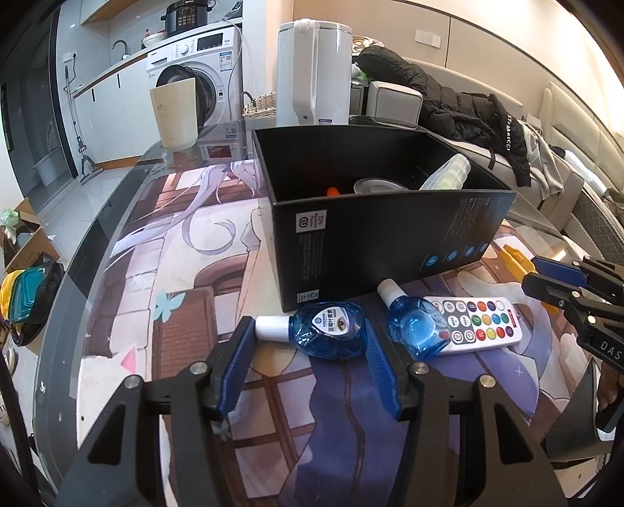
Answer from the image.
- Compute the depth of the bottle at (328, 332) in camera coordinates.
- 0.110 m.
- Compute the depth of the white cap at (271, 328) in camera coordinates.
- 0.115 m.
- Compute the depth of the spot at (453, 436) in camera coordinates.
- 0.082 m.
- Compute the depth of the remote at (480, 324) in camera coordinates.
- 0.124 m.
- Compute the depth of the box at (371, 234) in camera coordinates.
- 0.111 m.
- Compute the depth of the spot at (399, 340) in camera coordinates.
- 0.114 m.
